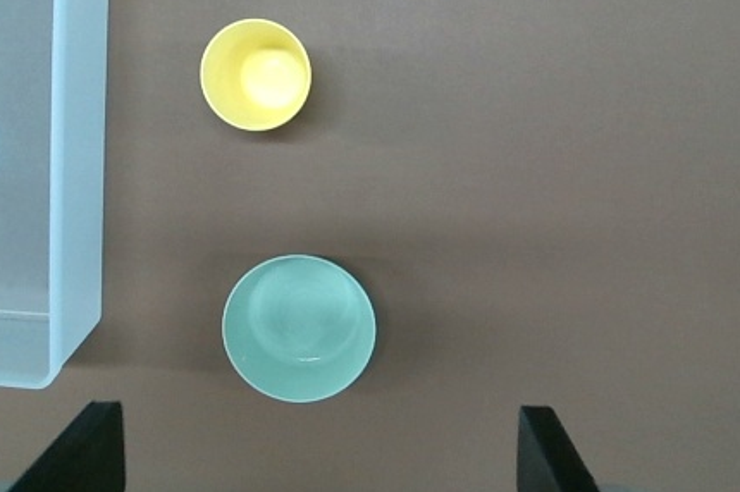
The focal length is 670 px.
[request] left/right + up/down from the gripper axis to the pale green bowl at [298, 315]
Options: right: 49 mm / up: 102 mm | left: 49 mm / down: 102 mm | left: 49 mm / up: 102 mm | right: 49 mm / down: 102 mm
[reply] left: 49 mm / down: 102 mm
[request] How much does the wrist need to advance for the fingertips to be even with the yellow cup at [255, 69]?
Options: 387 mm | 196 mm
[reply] 387 mm
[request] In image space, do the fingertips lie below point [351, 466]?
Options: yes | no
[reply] no
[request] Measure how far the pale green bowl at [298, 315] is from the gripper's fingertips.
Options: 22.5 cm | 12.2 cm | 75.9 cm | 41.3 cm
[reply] 41.3 cm
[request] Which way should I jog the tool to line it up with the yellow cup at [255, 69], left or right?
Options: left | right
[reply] left
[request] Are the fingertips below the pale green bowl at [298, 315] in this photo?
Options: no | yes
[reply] yes
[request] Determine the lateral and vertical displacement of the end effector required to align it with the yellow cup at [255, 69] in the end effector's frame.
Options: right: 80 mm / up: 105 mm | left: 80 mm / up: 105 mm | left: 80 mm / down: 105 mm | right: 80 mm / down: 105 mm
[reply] left: 80 mm / up: 105 mm
